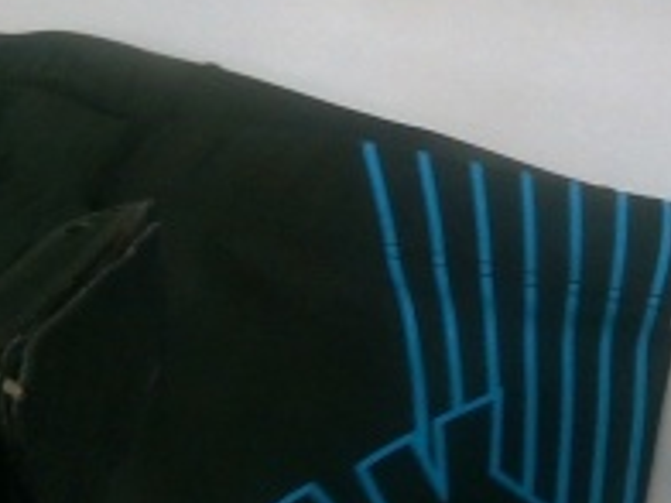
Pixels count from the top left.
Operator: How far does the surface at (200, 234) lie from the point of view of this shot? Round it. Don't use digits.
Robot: Twenty centimetres
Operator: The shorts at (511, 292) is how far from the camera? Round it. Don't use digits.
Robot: Seventeen centimetres
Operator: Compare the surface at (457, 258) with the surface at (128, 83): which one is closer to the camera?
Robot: The surface at (457, 258)
